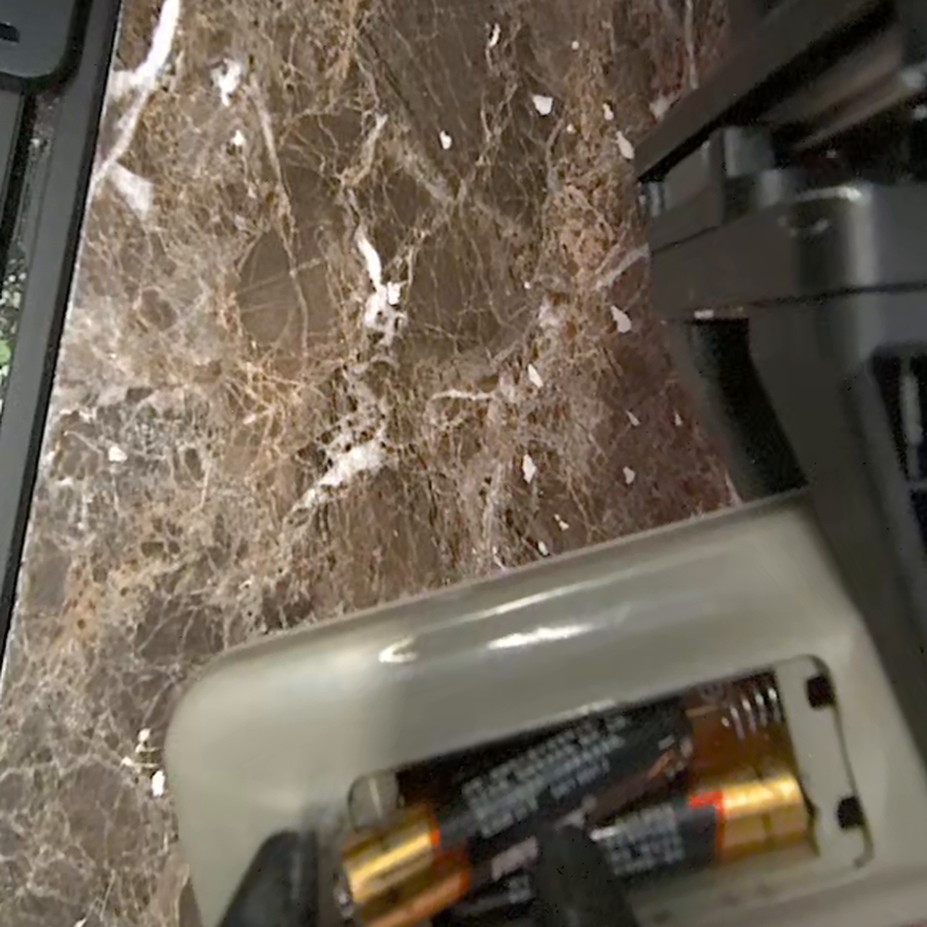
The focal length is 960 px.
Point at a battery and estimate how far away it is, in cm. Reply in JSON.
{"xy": [587, 771], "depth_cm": 11.0}
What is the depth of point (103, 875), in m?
0.24
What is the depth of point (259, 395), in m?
0.27
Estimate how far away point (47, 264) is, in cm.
25.6
